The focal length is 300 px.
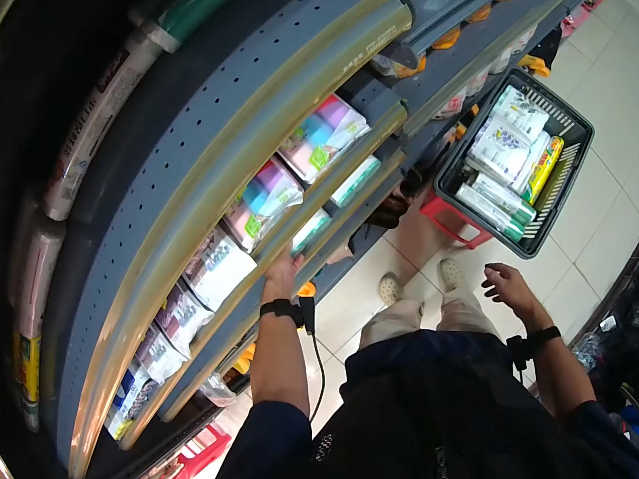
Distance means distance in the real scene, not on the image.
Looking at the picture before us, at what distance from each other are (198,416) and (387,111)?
1191mm

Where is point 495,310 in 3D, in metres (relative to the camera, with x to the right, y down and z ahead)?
(0.703, 0.289, 1.047)

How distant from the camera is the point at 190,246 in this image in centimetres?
26.6

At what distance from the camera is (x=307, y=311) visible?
0.553 m

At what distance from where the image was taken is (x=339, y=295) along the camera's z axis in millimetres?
1522

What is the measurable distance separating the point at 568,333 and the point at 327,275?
4.474 ft

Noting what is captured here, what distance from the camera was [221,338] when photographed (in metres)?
0.719

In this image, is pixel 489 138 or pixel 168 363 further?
pixel 489 138

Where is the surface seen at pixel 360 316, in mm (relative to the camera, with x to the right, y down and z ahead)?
(195, 375, 1432)

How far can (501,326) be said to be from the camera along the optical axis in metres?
0.916

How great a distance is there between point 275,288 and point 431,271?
102.7cm

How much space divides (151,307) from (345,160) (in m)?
0.334

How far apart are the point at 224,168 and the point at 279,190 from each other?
19.8 cm

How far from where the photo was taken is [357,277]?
57.07 inches

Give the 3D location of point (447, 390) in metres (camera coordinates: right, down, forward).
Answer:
(0.148, 0.182, 0.305)

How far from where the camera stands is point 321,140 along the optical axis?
42.5 cm

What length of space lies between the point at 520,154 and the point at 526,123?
0.321 feet

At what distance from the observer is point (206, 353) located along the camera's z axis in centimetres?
73.7

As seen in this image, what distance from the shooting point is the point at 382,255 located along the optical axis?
4.652ft
